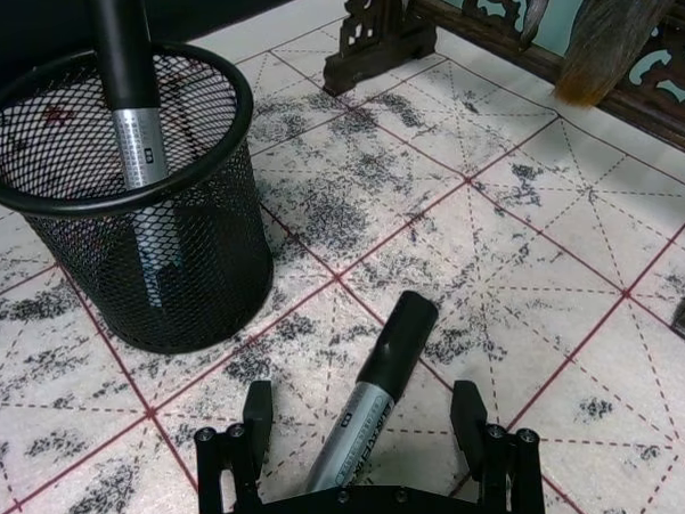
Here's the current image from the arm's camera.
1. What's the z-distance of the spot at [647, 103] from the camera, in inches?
8.1 inches
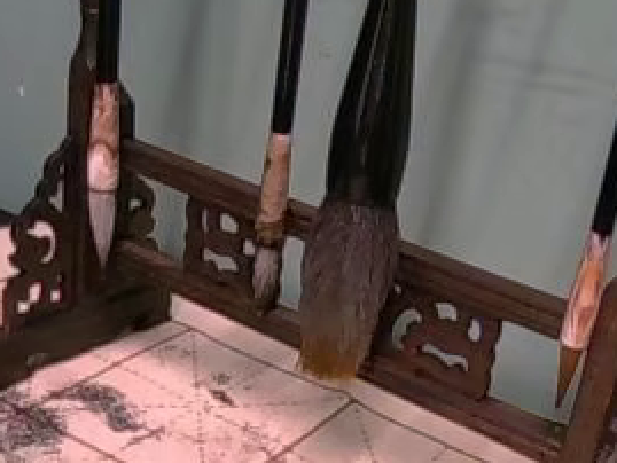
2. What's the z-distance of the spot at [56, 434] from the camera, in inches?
14.6 inches
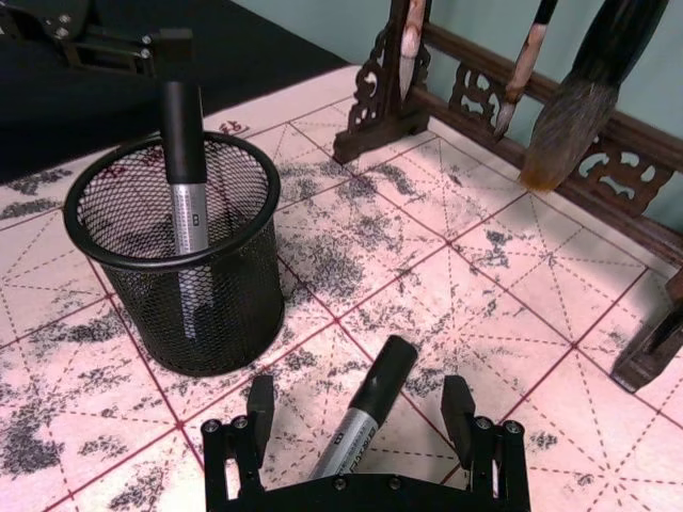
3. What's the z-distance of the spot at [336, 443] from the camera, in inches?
7.6 inches
